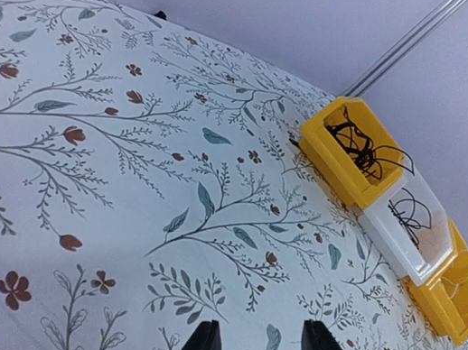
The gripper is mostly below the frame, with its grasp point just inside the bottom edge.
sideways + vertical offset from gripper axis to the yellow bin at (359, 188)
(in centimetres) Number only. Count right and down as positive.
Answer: [11.0, 6.9]
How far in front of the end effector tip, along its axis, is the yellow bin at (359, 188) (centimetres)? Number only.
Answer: 23.8
